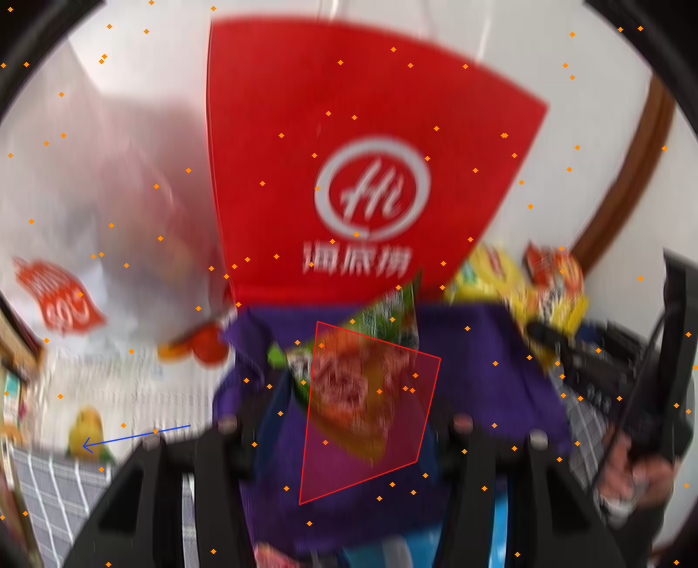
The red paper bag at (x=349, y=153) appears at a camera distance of 15.1 cm.
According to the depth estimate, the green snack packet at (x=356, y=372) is 11.1 cm from the camera.
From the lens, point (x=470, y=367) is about 27.2 cm away.
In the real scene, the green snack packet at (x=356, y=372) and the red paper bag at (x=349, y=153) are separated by 13.0 cm, point to point.
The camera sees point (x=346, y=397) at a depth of 11.0 cm.
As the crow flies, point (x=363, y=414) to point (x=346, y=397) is 1.2 cm.
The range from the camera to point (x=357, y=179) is 16.8 cm.
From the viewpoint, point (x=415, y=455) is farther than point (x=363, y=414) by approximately 9.2 cm.
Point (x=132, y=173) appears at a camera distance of 13.0 cm.
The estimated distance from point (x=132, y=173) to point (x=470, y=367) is 36.6 cm.
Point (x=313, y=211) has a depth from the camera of 18.4 cm.
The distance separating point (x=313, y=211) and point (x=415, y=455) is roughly 21.8 cm.
